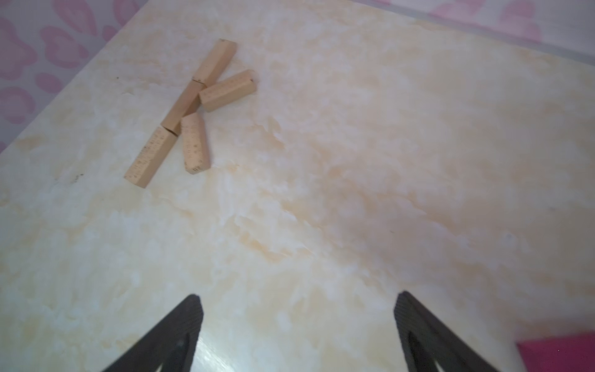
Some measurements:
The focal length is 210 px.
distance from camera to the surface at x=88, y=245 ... 10.2 inches
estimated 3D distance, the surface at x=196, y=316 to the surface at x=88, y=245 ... 10.7 inches
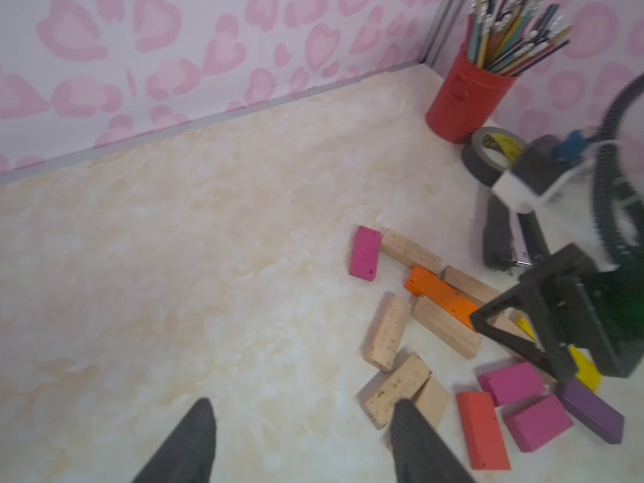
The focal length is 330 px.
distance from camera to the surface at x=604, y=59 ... 19.9 inches
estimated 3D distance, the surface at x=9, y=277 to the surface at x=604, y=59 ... 31.9 inches
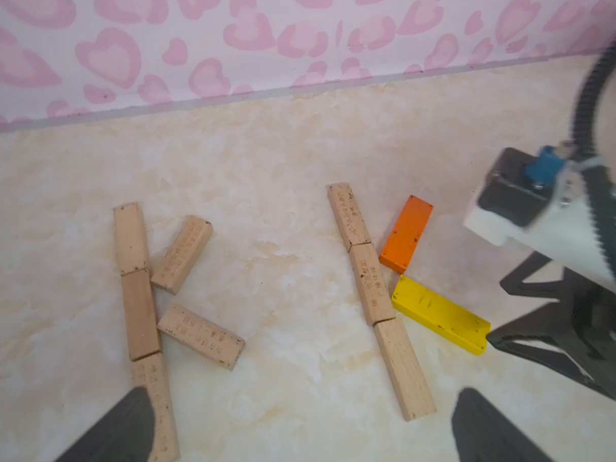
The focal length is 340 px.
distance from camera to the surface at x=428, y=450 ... 11.3 inches
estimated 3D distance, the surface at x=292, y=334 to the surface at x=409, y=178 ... 9.1 inches
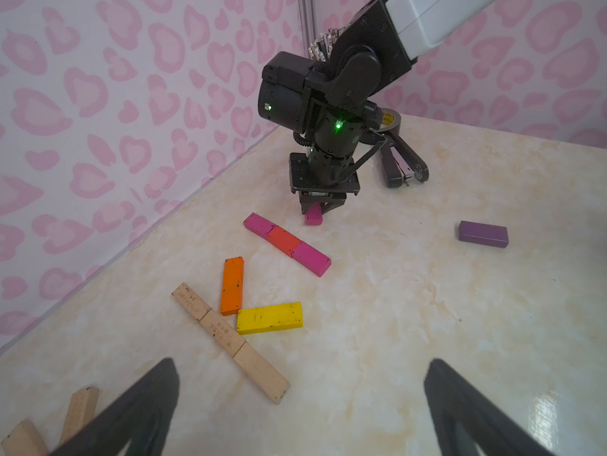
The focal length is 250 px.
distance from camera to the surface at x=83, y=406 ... 12.4 inches
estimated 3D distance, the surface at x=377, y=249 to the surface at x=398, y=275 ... 2.1 inches
